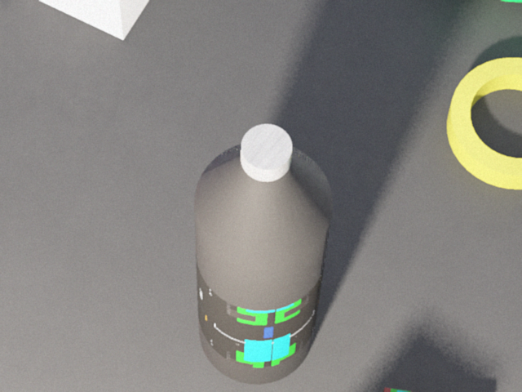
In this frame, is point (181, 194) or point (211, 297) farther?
point (181, 194)

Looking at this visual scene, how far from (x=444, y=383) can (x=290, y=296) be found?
0.693ft

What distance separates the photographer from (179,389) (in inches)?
47.04

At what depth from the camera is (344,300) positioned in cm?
122.8

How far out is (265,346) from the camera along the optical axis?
3.680 ft

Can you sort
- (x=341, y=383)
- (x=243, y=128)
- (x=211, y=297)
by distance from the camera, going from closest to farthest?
(x=211, y=297) < (x=341, y=383) < (x=243, y=128)

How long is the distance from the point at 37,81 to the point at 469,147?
1.167 feet

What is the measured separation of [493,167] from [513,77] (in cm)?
8.7

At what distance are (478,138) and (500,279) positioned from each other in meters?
0.114

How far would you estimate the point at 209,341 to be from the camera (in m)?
1.165

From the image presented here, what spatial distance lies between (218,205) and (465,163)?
0.353m

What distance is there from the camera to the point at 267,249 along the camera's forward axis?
97.9 centimetres

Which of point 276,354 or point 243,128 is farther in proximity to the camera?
point 243,128

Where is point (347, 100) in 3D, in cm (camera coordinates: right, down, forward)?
(7.0, -7.8, 130.2)

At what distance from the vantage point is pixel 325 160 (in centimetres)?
127.9

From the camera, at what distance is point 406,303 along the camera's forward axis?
1.228 meters

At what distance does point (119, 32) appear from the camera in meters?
1.312

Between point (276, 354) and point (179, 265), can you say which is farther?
point (179, 265)

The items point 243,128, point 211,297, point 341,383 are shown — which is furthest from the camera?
point 243,128

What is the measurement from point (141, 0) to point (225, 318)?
0.344 meters

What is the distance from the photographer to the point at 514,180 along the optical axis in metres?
1.257

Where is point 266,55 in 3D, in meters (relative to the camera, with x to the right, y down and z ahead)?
(0.004, -0.116, 1.318)

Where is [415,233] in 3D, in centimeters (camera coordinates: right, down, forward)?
(12.2, 2.9, 125.3)
